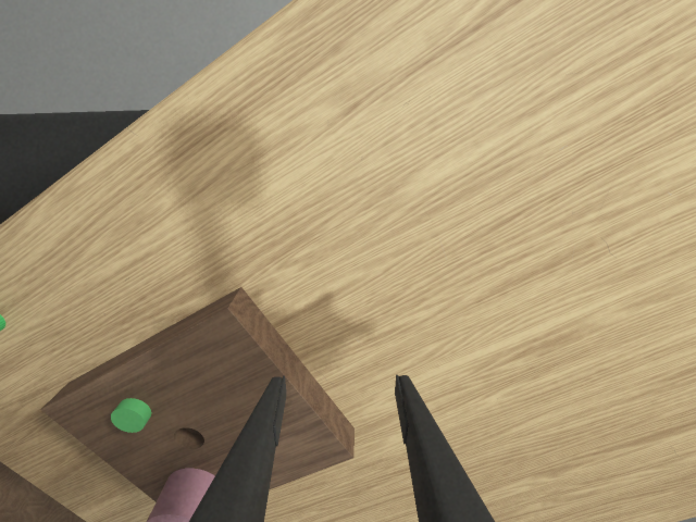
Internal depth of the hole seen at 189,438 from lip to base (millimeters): 14 mm
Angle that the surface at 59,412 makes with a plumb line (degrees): 90°
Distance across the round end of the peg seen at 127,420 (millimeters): 24 mm
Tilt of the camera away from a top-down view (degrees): 24°
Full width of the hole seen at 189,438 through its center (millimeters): 24 mm
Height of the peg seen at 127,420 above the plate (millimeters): 9 mm
